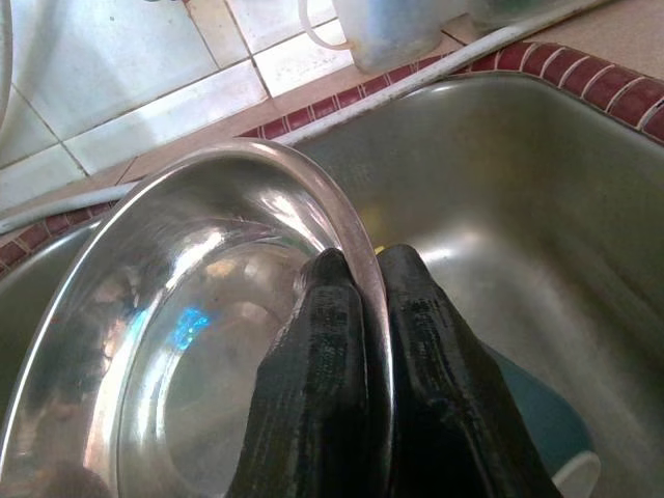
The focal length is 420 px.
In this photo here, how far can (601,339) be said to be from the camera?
229mm

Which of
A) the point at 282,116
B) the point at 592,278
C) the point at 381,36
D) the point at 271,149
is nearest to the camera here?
the point at 271,149

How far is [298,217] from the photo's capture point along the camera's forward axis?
137 millimetres

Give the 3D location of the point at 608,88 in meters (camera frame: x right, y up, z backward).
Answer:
(0.116, 0.065, -0.175)

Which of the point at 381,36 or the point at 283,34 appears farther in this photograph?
the point at 283,34

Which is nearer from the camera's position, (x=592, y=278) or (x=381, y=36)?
(x=592, y=278)

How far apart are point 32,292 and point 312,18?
0.963 ft

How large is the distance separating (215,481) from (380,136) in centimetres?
22.0

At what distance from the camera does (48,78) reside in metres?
0.335

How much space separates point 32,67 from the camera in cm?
32.9

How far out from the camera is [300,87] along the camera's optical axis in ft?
1.137

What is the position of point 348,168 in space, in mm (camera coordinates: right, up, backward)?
(11, 53, -296)

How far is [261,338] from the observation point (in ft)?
0.494

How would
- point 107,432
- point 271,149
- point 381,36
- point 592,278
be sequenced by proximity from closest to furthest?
point 271,149
point 107,432
point 592,278
point 381,36

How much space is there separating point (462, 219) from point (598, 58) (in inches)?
5.48

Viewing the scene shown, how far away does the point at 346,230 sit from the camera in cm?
9.1

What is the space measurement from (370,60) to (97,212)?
0.233 metres

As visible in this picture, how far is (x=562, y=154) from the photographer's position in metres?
0.209

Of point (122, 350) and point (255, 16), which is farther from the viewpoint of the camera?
point (255, 16)

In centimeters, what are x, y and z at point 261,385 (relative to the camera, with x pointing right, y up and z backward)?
(-1.1, -2.1, -6.3)

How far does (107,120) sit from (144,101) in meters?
0.039

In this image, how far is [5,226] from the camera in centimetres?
33.4

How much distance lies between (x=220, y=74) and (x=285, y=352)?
330 millimetres
